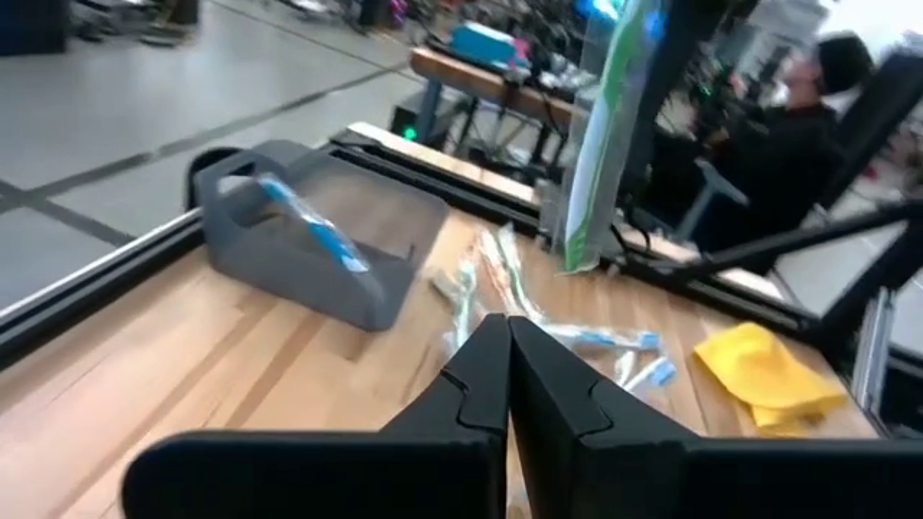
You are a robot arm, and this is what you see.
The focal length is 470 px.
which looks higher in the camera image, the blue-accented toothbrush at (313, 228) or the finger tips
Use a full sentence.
In the camera image, the blue-accented toothbrush at (313, 228) appears higher than the finger tips.
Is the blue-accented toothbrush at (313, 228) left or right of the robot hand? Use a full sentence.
To grasp the blue-accented toothbrush at (313, 228), the jaws have to slide left.
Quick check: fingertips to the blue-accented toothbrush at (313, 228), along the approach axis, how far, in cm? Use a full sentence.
Measured along the approach axis, the fingertips are short of the blue-accented toothbrush at (313, 228) by 34.1 cm.
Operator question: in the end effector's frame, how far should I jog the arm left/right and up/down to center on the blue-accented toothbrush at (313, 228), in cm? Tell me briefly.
Go 15.8 cm to the left and 6.8 cm down.
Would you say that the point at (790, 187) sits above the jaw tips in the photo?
Yes.
